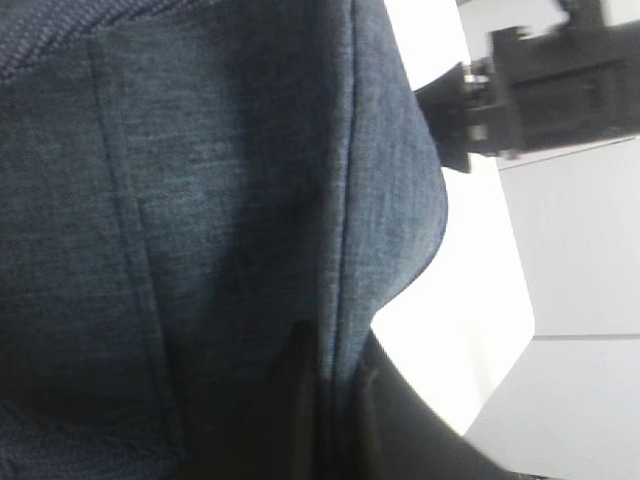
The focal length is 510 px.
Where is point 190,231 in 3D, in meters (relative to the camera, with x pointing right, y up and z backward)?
(-0.032, 0.002, -0.127)

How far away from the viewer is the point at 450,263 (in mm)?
585

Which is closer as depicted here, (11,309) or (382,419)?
(382,419)

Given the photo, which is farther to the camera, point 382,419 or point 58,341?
point 58,341

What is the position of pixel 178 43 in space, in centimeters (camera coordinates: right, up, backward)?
(-3.7, 5.1, -13.1)

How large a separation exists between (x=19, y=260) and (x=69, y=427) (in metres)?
0.041

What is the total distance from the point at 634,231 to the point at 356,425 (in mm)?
813

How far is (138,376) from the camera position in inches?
4.84

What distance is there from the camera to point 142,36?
0.424ft

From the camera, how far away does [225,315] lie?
127 mm

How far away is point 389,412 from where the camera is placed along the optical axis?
81mm

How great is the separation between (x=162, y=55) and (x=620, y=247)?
814mm

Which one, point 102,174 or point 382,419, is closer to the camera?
point 382,419

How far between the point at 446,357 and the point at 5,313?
50.8cm

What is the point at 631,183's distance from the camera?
2.422 feet

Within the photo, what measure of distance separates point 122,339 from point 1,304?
29mm

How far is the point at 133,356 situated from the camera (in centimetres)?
12.3

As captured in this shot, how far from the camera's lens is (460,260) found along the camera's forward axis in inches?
23.72

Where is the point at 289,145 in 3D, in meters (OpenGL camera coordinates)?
(-0.008, 0.024, -0.126)

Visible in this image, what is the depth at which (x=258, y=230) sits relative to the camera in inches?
5.04

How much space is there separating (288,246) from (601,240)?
0.792m
